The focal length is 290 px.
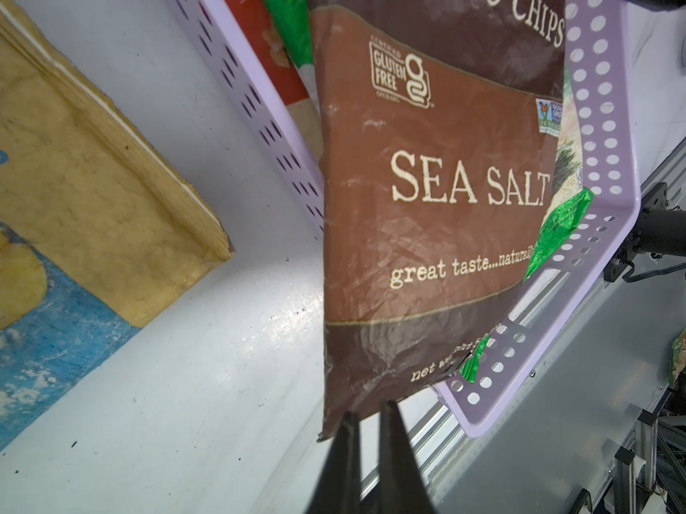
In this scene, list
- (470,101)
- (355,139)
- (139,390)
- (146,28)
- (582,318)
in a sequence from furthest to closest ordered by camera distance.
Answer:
(582,318), (139,390), (146,28), (470,101), (355,139)

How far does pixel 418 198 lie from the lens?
109 millimetres

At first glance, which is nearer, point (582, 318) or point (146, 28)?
point (146, 28)

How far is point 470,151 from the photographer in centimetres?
11.9

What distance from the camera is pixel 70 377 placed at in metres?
0.14

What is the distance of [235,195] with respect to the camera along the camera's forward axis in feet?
0.56

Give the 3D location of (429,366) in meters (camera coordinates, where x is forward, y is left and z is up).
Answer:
(0.128, -0.039, -0.046)

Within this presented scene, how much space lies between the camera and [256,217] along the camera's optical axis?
180 millimetres

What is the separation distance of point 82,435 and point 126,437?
0.065ft

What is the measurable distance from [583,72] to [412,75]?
0.19 metres

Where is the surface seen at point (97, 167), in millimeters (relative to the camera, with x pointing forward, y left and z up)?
(126, 103, 35)

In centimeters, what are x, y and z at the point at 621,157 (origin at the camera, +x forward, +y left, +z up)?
(22.9, -22.9, 7.7)

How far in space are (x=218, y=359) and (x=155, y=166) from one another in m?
0.11

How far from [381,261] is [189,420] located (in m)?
0.17

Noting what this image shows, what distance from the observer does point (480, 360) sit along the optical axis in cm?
22.8

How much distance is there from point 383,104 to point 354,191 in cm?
2.9

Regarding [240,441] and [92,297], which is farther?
[240,441]

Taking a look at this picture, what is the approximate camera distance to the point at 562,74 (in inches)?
5.85

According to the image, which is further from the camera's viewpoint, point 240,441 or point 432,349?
point 240,441

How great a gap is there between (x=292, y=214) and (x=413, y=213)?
0.10 metres

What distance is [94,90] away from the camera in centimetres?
12.3

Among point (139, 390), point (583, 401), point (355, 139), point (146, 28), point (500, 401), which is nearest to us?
point (355, 139)

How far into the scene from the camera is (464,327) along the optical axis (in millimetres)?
131
